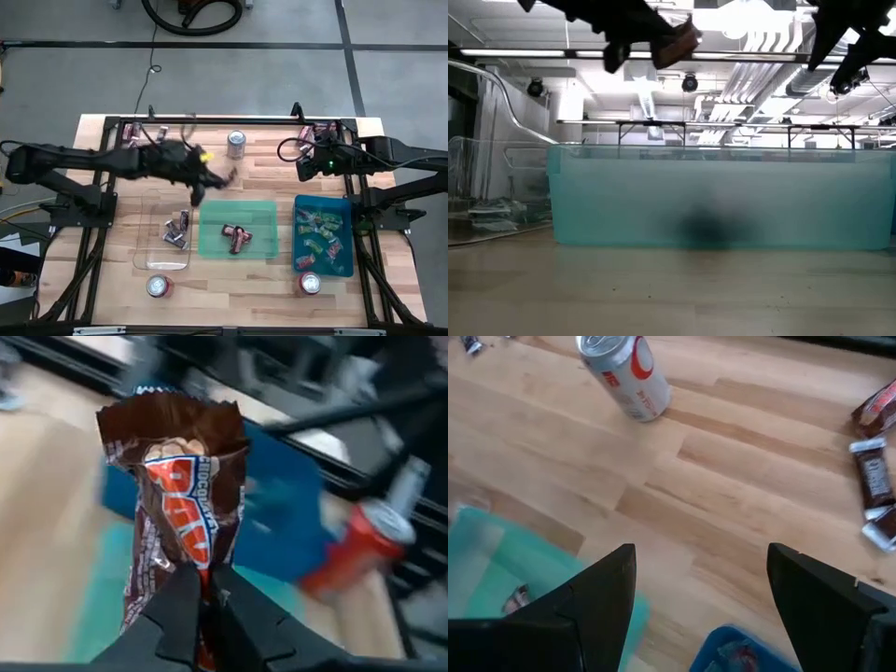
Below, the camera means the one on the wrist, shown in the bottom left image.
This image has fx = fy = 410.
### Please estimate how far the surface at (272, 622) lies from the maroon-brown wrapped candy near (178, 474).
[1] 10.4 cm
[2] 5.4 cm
[2]

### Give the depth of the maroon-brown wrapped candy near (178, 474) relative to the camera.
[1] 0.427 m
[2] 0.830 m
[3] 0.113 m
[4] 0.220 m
[3]

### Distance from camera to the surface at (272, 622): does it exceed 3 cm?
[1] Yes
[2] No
[1]

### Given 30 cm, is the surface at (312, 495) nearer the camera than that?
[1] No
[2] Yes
[1]

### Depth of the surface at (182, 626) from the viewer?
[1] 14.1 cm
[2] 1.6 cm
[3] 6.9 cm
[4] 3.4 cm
[3]

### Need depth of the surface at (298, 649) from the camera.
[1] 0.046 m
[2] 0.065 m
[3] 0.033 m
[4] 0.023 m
[2]

